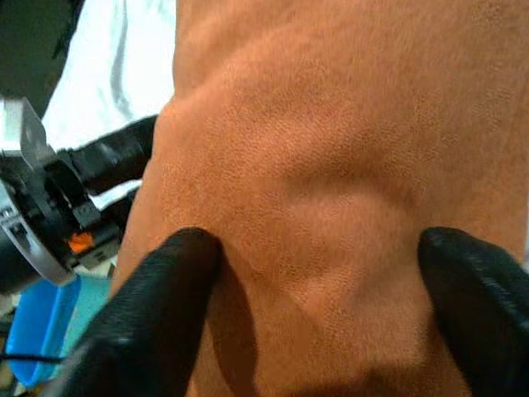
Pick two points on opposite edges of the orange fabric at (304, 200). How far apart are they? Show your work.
Physical size: about 12.1 cm
Edges: (139, 196), (527, 206)
Apparent size = sqrt((527 - 139)^2 + (206 - 196)^2) = 388 px
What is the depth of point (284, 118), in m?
0.103
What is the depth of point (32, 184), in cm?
18.1
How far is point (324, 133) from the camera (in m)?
0.095
